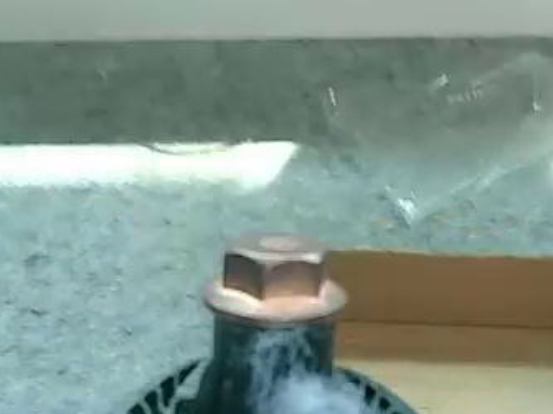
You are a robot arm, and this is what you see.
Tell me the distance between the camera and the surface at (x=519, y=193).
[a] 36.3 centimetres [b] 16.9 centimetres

a

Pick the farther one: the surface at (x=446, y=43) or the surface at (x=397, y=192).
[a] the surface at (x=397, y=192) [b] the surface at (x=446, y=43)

b

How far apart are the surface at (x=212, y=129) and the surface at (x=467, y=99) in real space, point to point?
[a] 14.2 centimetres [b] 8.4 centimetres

a

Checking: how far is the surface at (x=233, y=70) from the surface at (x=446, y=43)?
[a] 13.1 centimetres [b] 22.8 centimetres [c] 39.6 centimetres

a

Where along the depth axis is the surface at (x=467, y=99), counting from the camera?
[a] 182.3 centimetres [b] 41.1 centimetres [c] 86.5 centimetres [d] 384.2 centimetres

b

